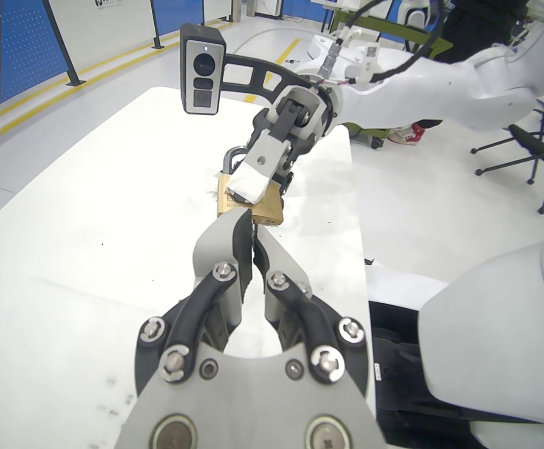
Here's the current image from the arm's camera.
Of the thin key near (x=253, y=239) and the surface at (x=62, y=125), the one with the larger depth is the surface at (x=62, y=125).
